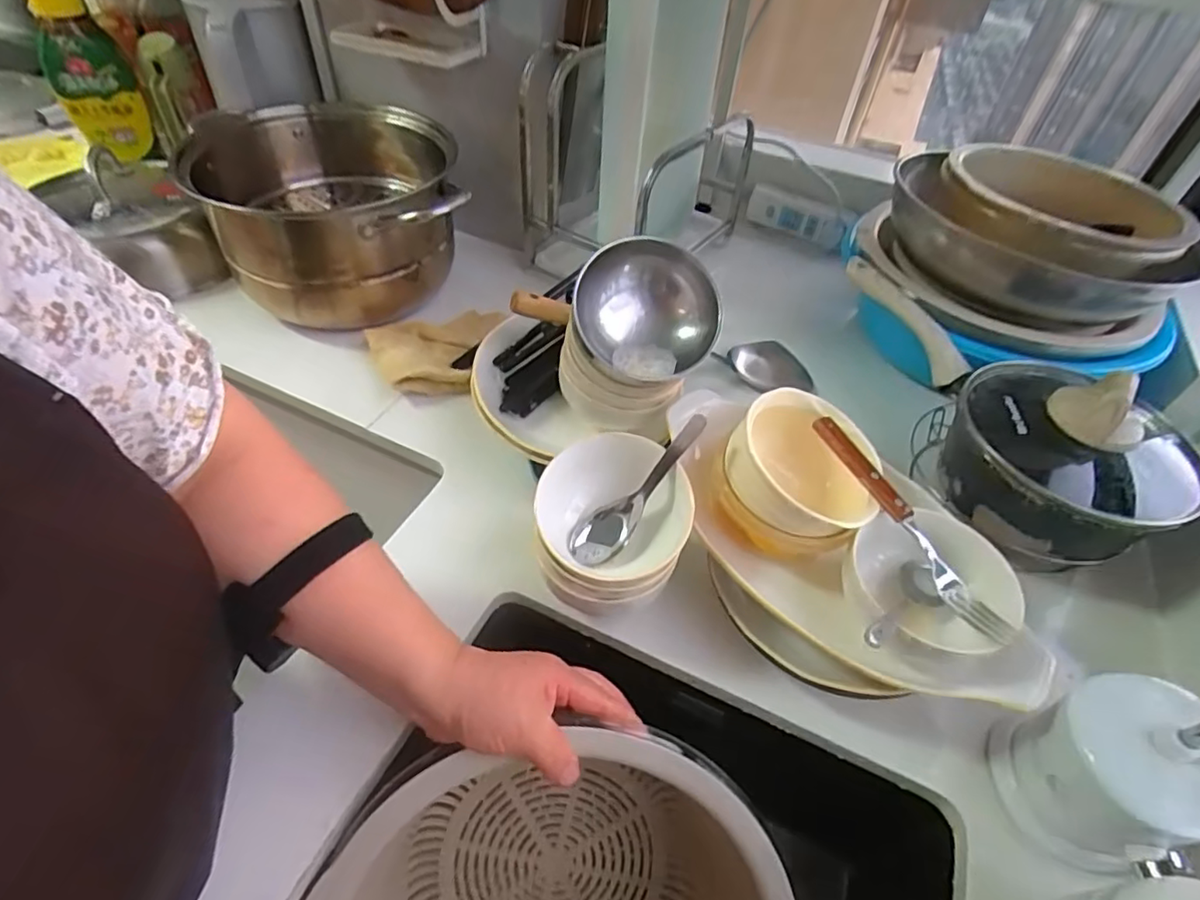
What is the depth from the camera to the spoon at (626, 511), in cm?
44.4
